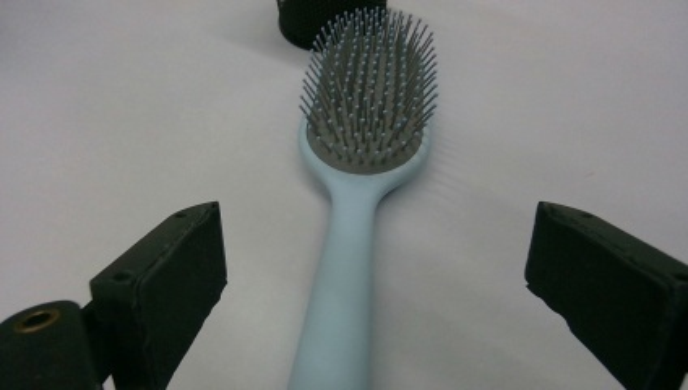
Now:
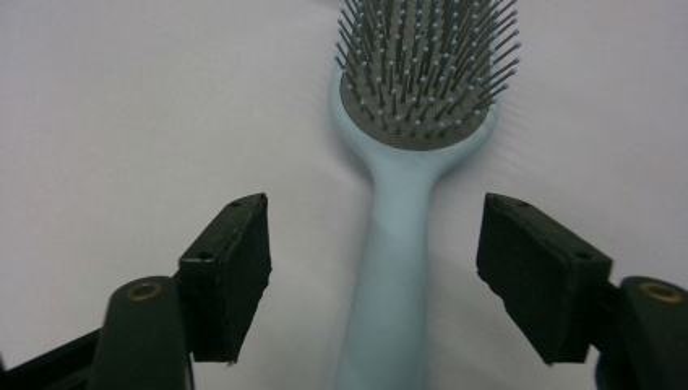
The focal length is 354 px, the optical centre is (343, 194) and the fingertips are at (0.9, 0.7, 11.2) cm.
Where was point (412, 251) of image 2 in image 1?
[361, 254]
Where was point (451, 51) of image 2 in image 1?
[386, 99]
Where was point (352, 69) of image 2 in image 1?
[315, 115]
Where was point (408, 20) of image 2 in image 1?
[353, 78]
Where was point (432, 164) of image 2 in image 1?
[377, 185]
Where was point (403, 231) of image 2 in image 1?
[353, 239]
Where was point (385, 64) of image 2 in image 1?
[337, 110]
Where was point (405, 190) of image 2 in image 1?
[356, 206]
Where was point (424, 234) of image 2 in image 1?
[371, 242]
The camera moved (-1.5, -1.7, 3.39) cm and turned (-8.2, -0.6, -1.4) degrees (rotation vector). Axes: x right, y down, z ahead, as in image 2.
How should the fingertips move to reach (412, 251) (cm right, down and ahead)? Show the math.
Same point in image 1: (361, 254)
Lens distortion: small
Corrected for the turn = (361, 254) rotated by (8.2, 0.6, 1.4) degrees = (364, 203)
Shift in x = 364 − 412 = -48 px
Pixels from centre = 364 − 343 = 21 px
Depth = (focal length × move right − pixels from centre × move ahead) ÷ shift = (354 × (-1.5) − 21 × 3.39) ÷ (-48) = (-531 − 71.19) ÷ (-48) = -602.19 ÷ (-48) = 12.5 cm
Right of the camera = (x − centre x) × depth ÷ focal length = (412 − 343) × 12.5 ÷ 354 = 2.4 cm
Down from the camera = (y − centre y) × depth ÷ focal length = (251 − 194) × 12.5 ÷ 354 = 2.0 cm
From the fingertips = (right, down, depth) − fingertips = (2.4, 2.0, 12.5) − (0.9, 0.7, 11.2) = (1.5, 1.3, 1.3) cm
Would the fingertips close on that exact spot? maybe
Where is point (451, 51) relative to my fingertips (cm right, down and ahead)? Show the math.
Same point in image 1: (386, 99)
Lens distortion: small
Corrected for the turn = (386, 99) rotated by (8.2, 0.6, 1.4) degrees = (395, 43)
Shift in x = 395 − 451 = -56 px
Pixels from centre = 395 − 343 = 52 px
Depth = (focal length × move right − pixels from centre × move ahead) ÷ shift = (354 × (-1.5) − 52 × 3.39) ÷ (-56) = (-531 − 176.28) ÷ (-56) = -707.28 ÷ (-56) = 12.6 cm
Right of the camera = (x − centre x) × depth ÷ focal length = (451 − 343) × 12.6 ÷ 354 = 3.8 cm
Down from the camera = (y − centre y) × depth ÷ focal length = (51 − 194) × 12.6 ÷ 354 = -5.1 cm
From the fingertips = (right, down, depth) − fingertips = (3.8, -5.1, 12.6) − (0.9, 0.7, 11.2) = (2.9, -5.8, 1.4) cm
Would the fingertips close on that exact spot? no
